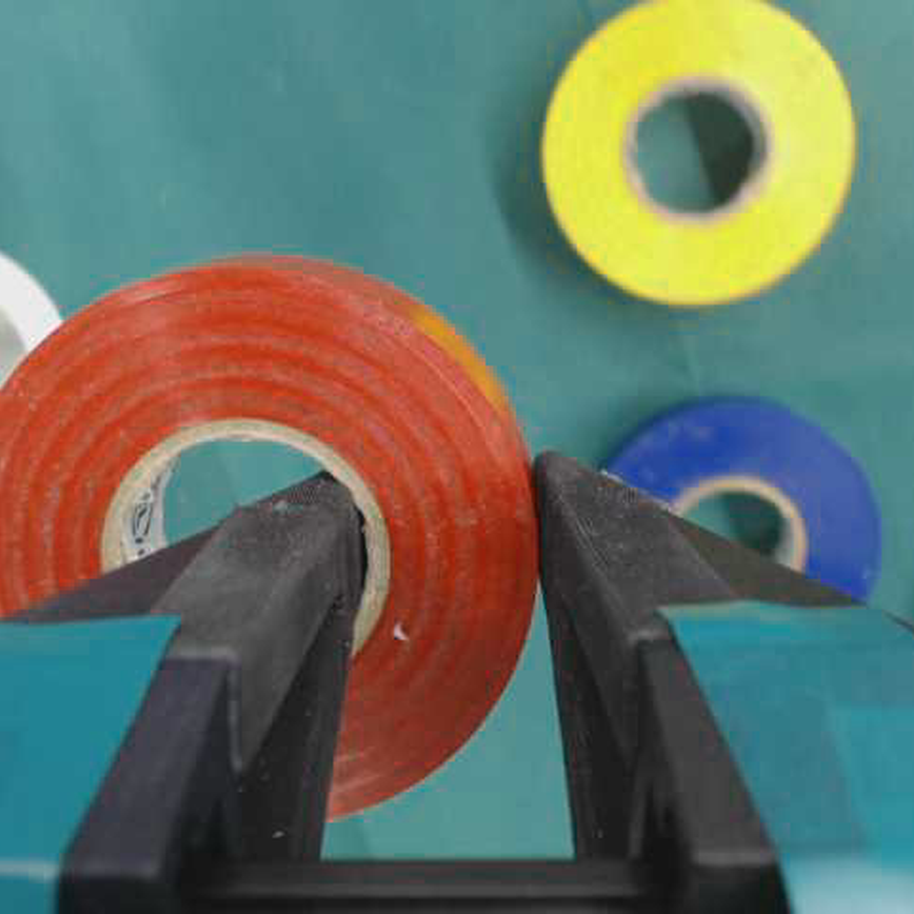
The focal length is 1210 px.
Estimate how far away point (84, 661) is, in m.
0.087
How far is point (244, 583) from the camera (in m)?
0.106
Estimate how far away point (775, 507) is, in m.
0.330
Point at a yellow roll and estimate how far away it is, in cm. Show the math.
Position in the image: (669, 48)
Opposite edges: (543, 153), (854, 153)
Span in the image = 854 - 543 = 311 px
Actual span: about 7.6 cm
Distance = focal length * actual span / span in the image = 1210 * 7.6 / 311 = 29.6 cm
